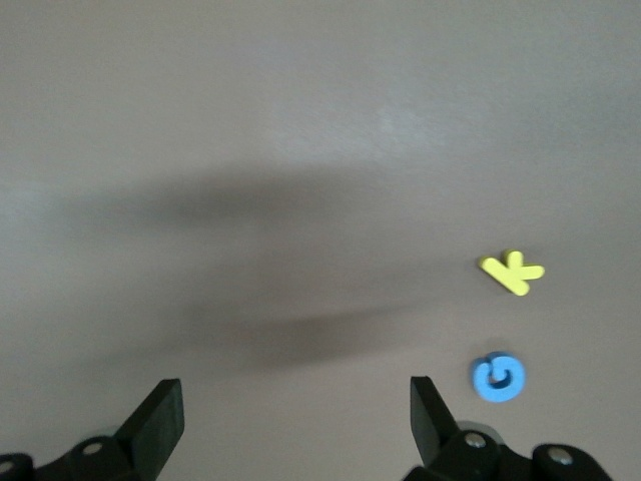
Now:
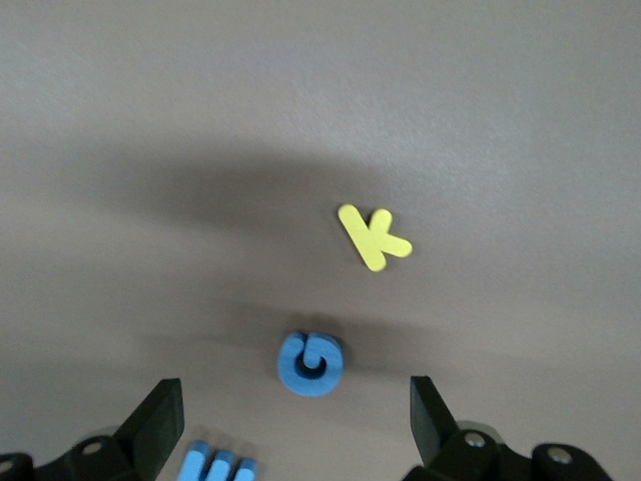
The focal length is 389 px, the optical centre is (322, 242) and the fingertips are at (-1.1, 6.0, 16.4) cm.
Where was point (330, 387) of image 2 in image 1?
[519, 388]
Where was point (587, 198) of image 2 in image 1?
out of view
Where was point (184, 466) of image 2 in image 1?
out of view
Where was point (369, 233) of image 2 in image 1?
[509, 271]
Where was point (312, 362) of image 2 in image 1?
[499, 376]
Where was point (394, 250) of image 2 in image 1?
[531, 275]
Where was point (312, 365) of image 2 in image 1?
[501, 377]
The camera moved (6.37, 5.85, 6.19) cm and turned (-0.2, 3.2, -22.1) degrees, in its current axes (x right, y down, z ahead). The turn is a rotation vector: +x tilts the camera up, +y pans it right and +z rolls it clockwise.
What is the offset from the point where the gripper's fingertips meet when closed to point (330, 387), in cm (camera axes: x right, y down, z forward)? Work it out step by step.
Same point in image 1: (519, 388)
Lens distortion: small
With the camera's turn undone = (519, 388) rotated by (0.2, -3.2, 22.1) degrees = (426, 441)
Shift in x = 426 − 330 = 96 px
Pixels from centre = 426 − 322 = 104 px
Depth = (focal length × move right − pixels from centre × move ahead) / shift = (389 × 6.37 − 104 × 6.19) / 96 = (2477.93 − 643.76) / 96 = 1834.17 / 96 = 19.1 cm
Right of the camera = (x − centre x) × depth / focal length = (330 − 322) × 19.1 / 389 = 0.4 cm
Down from the camera = (y − centre y) × depth / focal length = (387 − 242) × 19.1 / 389 = 7.1 cm
Offset = (right, down, depth) − fingertips = (0.4, 7.1, 19.1) − (-1.1, 6.0, 16.4) = (1.5, 1.1, 2.7) cm
Between the fingers? no
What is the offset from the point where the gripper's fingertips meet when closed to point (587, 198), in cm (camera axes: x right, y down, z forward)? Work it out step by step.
Same point in image 1: out of view, so can't triangulate
Depth by eye ≈ 17.5 cm
Right of the camera ≈ 12.1 cm
Down from the camera ≈ -2.0 cm
Offset = (right, down, depth) − fingertips = (12.1, -2.0, 17.5) − (-1.1, 6.0, 16.4) = (13.2, -8.0, 1.1) cm
Between the fingers? no
